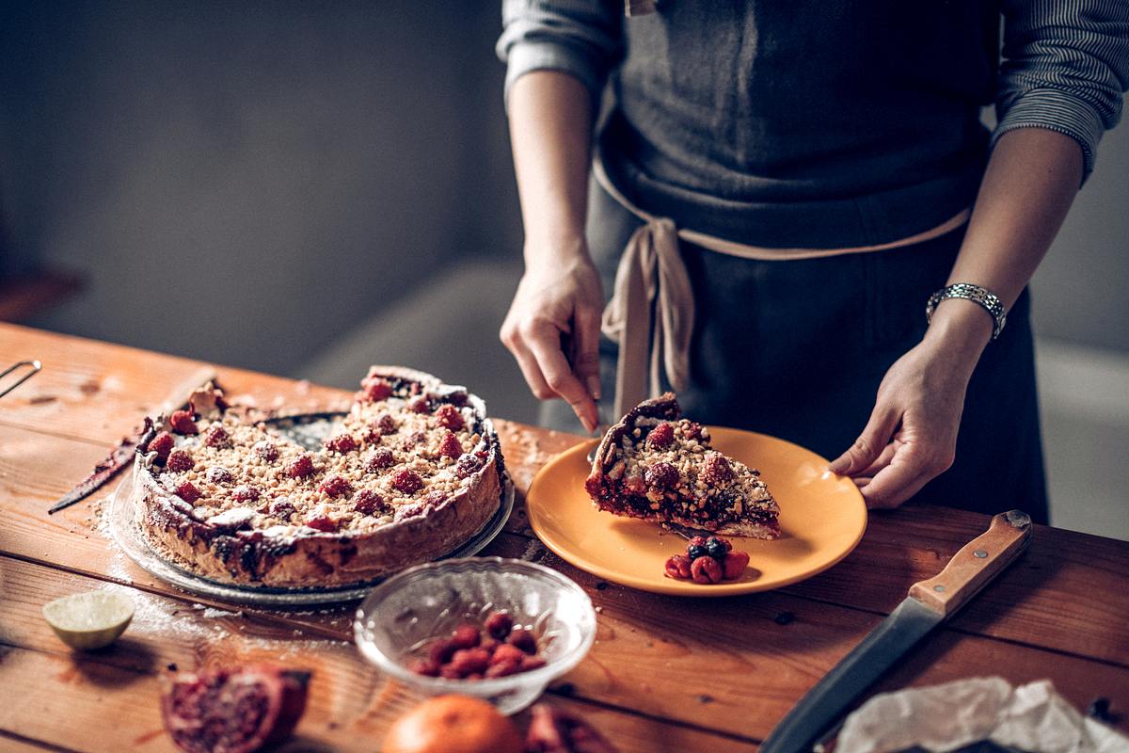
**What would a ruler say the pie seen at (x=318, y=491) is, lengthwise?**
25.8 centimetres.

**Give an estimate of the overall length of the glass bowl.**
15.1 centimetres.

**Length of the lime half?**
5.4 centimetres.

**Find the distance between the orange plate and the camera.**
101.6 centimetres.

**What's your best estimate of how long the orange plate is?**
23.7 centimetres.

